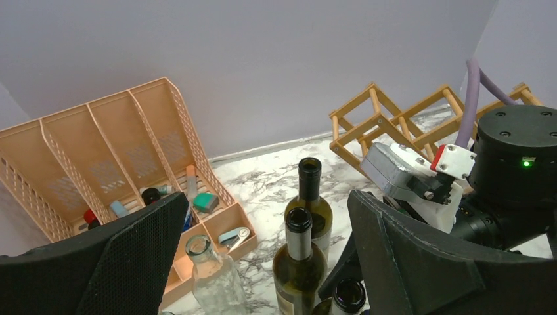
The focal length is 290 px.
left or right of the gripper, the wine bottle at (308,199)?

The wine bottle at (308,199)? right.

What forward advance puts the fingertips level with the wine bottle at (308,199)? Give it in inches.

About 5.1 inches.

